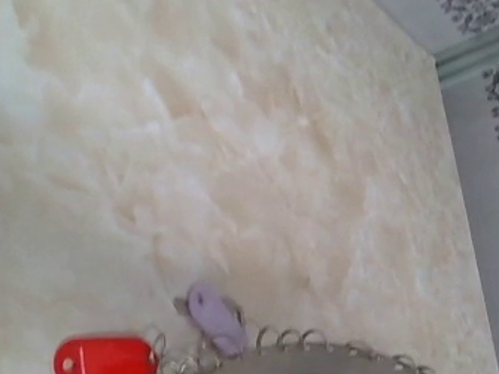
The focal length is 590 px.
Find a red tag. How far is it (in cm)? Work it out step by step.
Location: (107, 362)
Endpoints: (53, 367), (154, 359)
Size in pixels = √((154 − 53)² + (367 − 359)²) = 101 px
True size ≈ 4.4 cm
Distance from the camera = focal length × true size / size in pixels = 590 × 4.4 / 101 = 25.7 cm
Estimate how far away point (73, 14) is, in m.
0.29
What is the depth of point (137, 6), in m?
0.33
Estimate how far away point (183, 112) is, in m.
0.34
